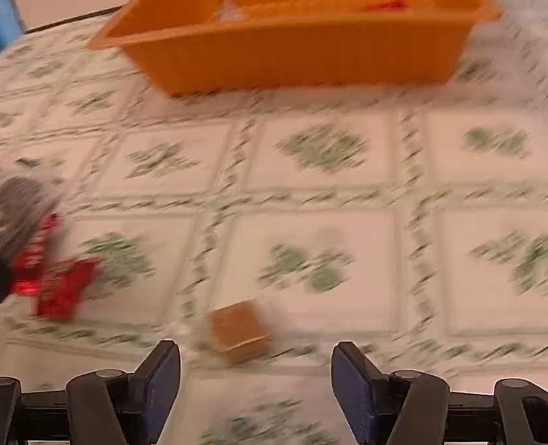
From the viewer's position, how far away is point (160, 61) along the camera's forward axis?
1.061 feet

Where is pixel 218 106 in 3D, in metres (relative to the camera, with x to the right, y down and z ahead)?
(-0.038, -0.081, 0.336)

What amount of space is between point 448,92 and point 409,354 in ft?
0.64

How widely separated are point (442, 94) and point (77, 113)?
283 millimetres

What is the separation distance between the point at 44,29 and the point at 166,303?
0.57m

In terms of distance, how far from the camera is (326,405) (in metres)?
0.17

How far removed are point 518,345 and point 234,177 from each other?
173 mm

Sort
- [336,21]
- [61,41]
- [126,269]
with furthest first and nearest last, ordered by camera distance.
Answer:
[61,41], [336,21], [126,269]

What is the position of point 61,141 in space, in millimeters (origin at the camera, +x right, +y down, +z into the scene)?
(-162, -63, 349)

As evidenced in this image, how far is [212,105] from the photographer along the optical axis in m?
0.34

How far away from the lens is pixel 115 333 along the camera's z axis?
208 millimetres

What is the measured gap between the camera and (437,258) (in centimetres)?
20.6

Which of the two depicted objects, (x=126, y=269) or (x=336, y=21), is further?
(x=336, y=21)

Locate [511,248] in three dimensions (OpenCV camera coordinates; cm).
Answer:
(10.6, 1.1, 20.1)

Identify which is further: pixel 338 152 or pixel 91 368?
pixel 338 152

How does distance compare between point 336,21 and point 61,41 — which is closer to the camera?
point 336,21

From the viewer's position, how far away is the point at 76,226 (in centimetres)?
27.1

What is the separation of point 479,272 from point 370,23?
0.15 m

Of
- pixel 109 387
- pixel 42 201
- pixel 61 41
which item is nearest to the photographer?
pixel 109 387

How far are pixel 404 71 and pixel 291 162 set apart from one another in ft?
0.34

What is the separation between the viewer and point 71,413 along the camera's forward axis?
7.5cm

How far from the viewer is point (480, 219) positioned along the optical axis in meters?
0.22

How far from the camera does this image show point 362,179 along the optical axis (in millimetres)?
252
